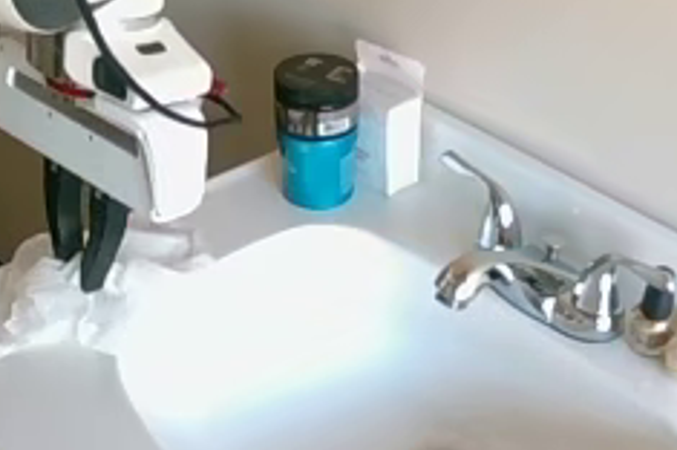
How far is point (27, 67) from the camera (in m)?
0.797
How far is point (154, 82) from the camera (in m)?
0.712
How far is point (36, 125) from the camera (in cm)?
80.8
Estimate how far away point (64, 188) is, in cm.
82.5
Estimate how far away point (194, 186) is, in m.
0.755
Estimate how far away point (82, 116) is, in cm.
77.5
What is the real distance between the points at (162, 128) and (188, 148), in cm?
2.5
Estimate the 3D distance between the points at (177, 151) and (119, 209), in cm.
9.1
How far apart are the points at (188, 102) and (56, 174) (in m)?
0.138
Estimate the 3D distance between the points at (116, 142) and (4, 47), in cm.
13.0
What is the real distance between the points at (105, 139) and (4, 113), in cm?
11.8
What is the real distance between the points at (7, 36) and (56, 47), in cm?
9.8
